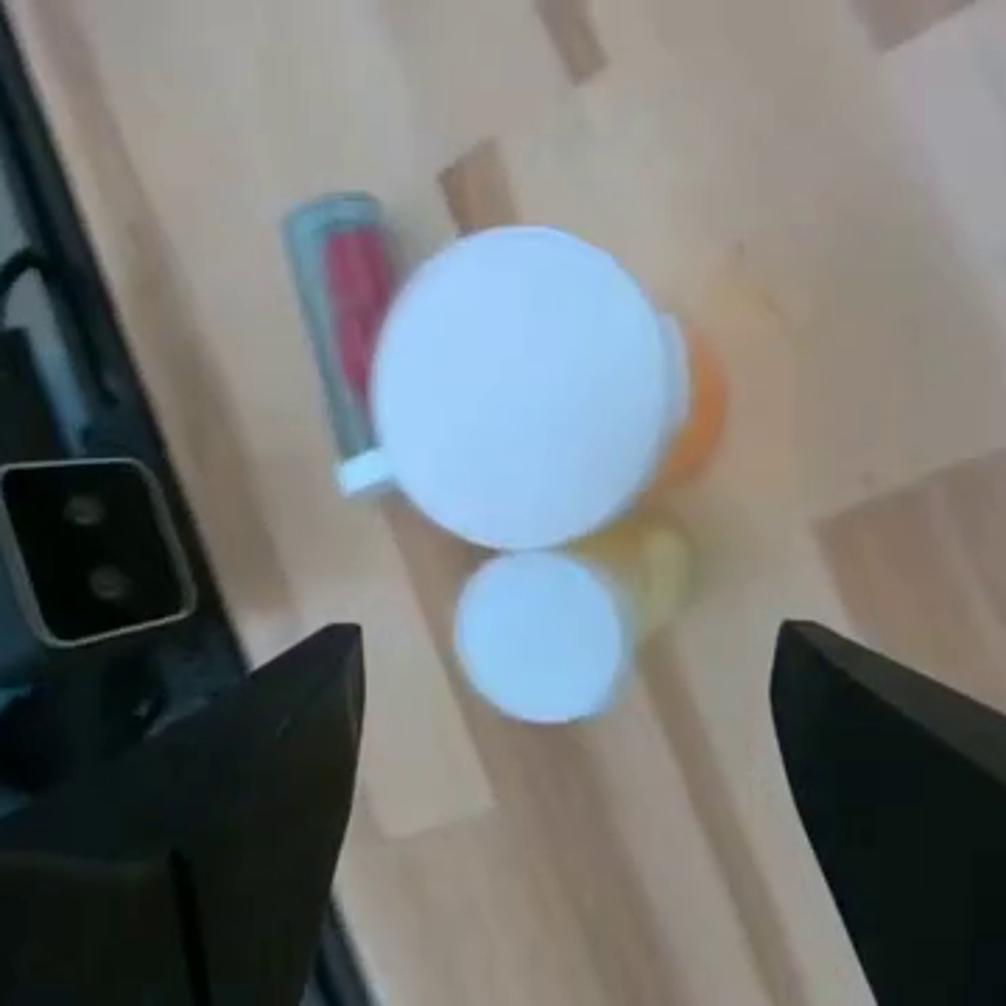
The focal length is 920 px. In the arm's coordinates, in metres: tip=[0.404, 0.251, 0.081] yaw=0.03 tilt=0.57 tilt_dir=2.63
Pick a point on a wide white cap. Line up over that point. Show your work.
Wide white cap: at (529, 389)
Where the gripper would land: (642, 625)
Offset right in the picture ~ -0.014 m
Offset up in the picture ~ 0.033 m
Picture right, in the arm's axes = (cos(yaw), sin(yaw)) = (cos(0.03), sin(0.03)) = (1.000, 0.030)
Picture up, in the arm's axes = (-sin(yaw), cos(yaw)) = (-0.030, 1.000)
Move = offset right * picture right + offset up * picture up = -0.014 * (1.000, 0.030) + 0.033 * (-0.030, 1.000) = (-0.015, 0.033) m
Target = tip + move = (0.404, 0.251) + (-0.015, 0.033) = (0.389, 0.284) m
Length of the move = sqrt((-0.015)**2 + 0.033**2) = 0.036 m
Lined up before moving (within 0.02 m)? 0.036 >= 0.02, so no
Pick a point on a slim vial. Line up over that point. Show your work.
Slim vial: at (537, 641)
Where the gripper would land: (642, 625)
Offset right in the picture ~ -0.015 m
Offset up in the picture ~ -0.003 m
Picture right, in the arm's axes = (cos(yaw), sin(yaw)) = (cos(0.03), sin(0.03)) = (1.000, 0.030)
Picture up, in the arm's axes = (-sin(yaw), cos(yaw)) = (-0.030, 1.000)
Move = offset right * picture right + offset up * picture up = -0.015 * (1.000, 0.030) + (-0.003) * (-0.030, 1.000) = (-0.015, -0.003) m
Target = tip + move = (0.404, 0.251) + (-0.015, -0.003) = (0.389, 0.248) m
Length of the move = sqrt((-0.015)**2 + (-0.003)**2) = 0.015 m
Lined up before moving (within 0.02 m)? 0.015 < 0.02, so yes
